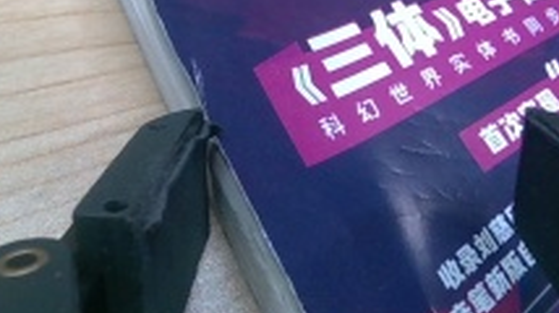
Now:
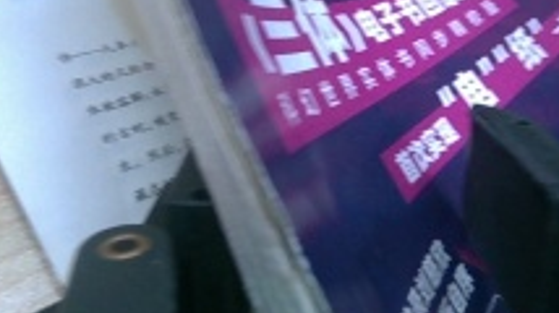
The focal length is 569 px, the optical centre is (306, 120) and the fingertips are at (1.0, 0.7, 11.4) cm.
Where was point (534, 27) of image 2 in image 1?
out of view
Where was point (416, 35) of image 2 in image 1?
[527, 13]
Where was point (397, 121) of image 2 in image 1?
[490, 97]
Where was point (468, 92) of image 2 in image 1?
out of view
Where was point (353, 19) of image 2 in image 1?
[454, 9]
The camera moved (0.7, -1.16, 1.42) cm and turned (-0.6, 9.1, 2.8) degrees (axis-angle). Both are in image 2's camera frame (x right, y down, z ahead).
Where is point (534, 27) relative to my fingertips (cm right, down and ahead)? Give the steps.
Match in image 1: out of view, so can't triangulate
Estimated depth ≈ 16.6 cm
Right of the camera = (x − centre x) × depth / focal length = (534 − 306) × 16.6 / 569 = 6.7 cm
Down from the camera = (y − centre y) × depth / focal length = (27 − 120) × 16.6 / 569 = -2.7 cm
From the fingertips = (right, down, depth) − fingertips = (6.7, -2.7, 16.6) − (1.0, 0.7, 11.4) = (5.7, -3.4, 5.2) cm
Between the fingers? no
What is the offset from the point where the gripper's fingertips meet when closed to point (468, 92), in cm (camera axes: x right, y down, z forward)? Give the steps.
Match in image 1: out of view, so can't triangulate
Estimated depth ≈ 13.8 cm
Right of the camera = (x − centre x) × depth / focal length = (468 − 306) × 13.8 / 569 = 3.9 cm
Down from the camera = (y − centre y) × depth / focal length = (92 − 120) × 13.8 / 569 = -0.7 cm
From the fingertips = (right, down, depth) − fingertips = (3.9, -0.7, 13.8) − (1.0, 0.7, 11.4) = (2.9, -1.4, 2.4) cm
Between the fingers? no
